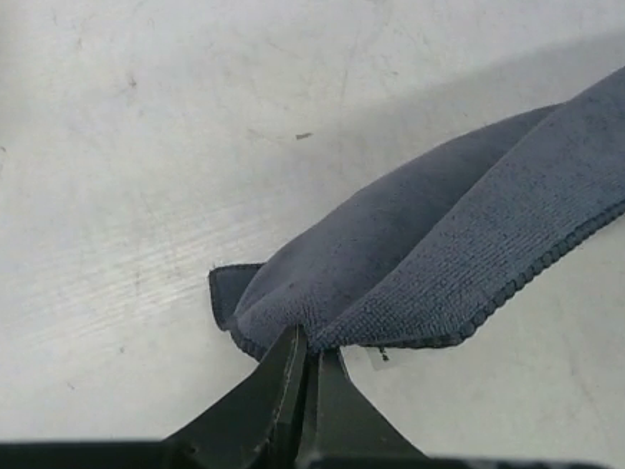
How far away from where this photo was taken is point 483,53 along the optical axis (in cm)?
46.1

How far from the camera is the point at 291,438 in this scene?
7.9cm

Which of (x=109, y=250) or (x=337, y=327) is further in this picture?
(x=109, y=250)

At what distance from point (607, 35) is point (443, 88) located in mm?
165

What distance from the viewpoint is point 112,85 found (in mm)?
401

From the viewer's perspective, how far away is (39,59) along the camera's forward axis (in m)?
0.395

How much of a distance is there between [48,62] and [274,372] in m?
0.364

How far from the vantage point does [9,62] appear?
391 mm

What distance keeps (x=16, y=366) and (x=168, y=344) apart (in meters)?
0.095

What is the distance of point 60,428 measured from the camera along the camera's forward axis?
35.6 cm

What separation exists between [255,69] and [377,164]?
113mm

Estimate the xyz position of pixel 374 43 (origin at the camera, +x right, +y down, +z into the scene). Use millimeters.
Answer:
(48, -146, 444)

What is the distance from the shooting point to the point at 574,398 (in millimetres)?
425

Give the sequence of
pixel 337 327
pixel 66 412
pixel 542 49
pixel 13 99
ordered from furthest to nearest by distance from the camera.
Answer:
pixel 542 49, pixel 13 99, pixel 66 412, pixel 337 327

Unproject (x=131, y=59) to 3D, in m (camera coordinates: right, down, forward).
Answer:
(-0.127, -0.122, 0.407)

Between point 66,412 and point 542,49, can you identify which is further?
point 542,49

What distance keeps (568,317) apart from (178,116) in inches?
13.09

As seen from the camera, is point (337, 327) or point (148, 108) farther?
point (148, 108)

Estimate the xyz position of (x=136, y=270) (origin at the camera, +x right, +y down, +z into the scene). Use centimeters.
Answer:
(-11.8, 2.5, 38.2)

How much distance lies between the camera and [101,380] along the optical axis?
0.366 metres

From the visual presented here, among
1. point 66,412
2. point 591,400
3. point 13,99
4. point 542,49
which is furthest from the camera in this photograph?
point 542,49

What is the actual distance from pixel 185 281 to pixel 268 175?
96 millimetres

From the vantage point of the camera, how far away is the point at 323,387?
0.327 feet
